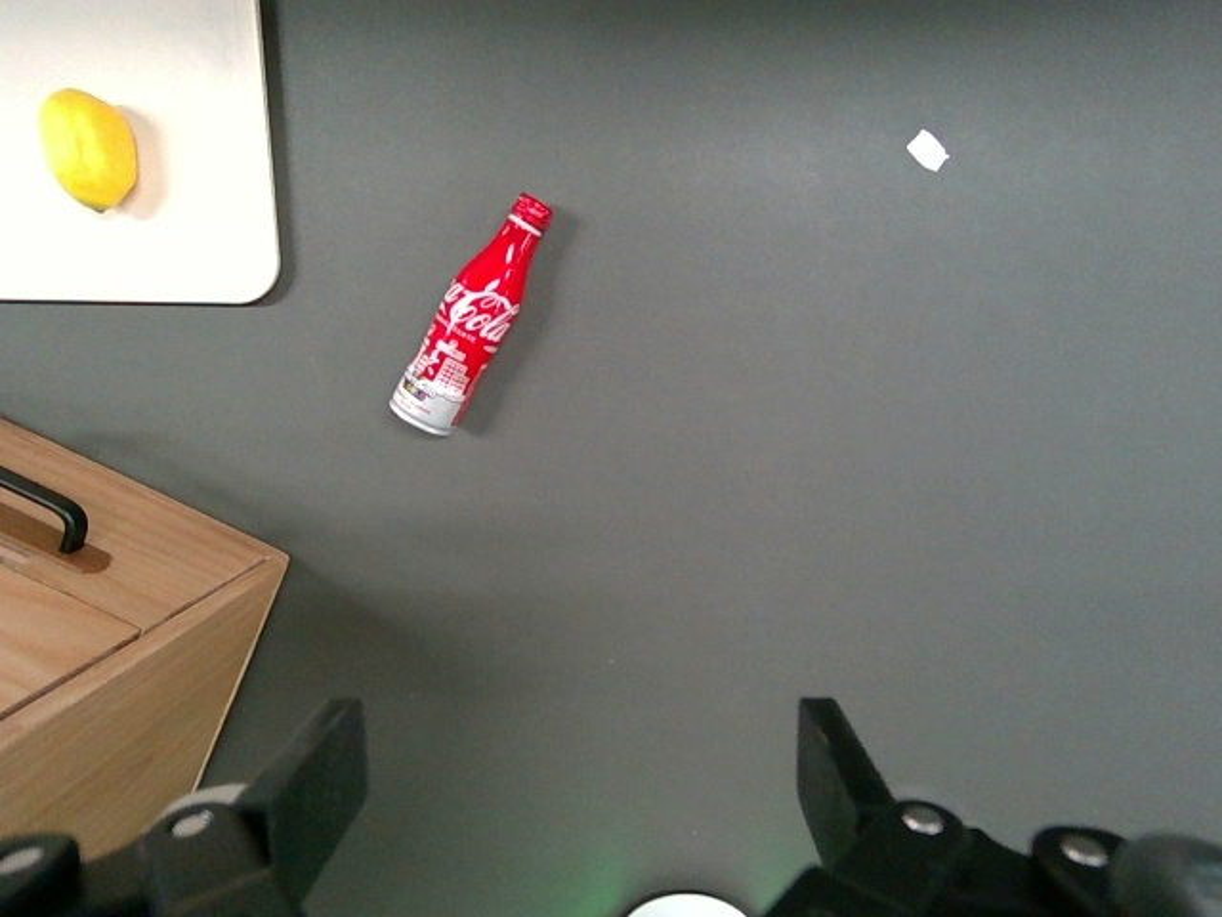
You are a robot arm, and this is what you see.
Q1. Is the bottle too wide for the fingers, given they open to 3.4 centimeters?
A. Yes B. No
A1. A

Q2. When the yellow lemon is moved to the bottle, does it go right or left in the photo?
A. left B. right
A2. B

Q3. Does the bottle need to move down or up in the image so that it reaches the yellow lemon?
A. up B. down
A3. A

